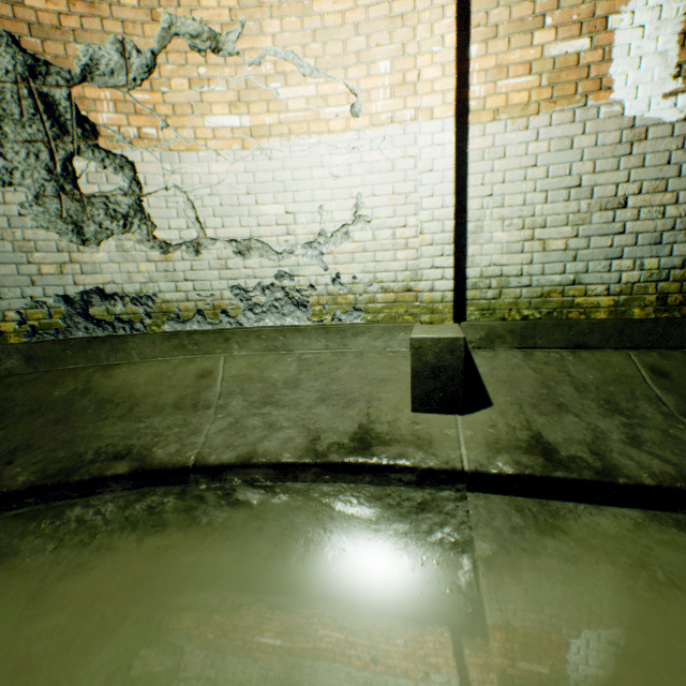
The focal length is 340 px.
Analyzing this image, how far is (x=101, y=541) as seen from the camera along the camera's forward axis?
1.49m

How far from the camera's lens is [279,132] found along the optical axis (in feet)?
9.75

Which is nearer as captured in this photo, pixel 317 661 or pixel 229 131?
pixel 317 661

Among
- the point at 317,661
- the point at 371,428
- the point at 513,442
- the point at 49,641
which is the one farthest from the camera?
the point at 371,428

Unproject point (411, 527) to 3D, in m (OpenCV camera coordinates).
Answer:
(0.30, 0.81, 1.50)

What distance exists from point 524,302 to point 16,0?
4478 mm

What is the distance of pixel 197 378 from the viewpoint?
9.46ft

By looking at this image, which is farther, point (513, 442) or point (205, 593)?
point (513, 442)

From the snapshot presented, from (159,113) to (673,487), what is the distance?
4213 millimetres

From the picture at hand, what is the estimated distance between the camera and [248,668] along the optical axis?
3.16ft

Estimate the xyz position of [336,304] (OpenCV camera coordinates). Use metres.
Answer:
(-0.07, -0.36, 3.20)

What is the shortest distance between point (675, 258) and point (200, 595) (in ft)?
11.8

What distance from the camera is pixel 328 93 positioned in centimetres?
288

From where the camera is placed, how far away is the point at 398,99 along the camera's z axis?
280 centimetres

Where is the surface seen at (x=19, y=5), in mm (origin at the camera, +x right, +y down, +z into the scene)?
(-2376, -2478, 2521)

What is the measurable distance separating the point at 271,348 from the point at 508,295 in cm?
213

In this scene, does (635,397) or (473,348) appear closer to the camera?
(635,397)

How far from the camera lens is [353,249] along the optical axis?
3.10 meters

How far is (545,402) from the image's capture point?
2.30 m

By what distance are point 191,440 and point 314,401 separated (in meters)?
0.87

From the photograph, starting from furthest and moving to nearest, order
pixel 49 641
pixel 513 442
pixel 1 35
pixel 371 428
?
pixel 1 35 > pixel 371 428 > pixel 513 442 > pixel 49 641

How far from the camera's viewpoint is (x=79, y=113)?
2787 mm

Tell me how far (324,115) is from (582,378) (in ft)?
9.57
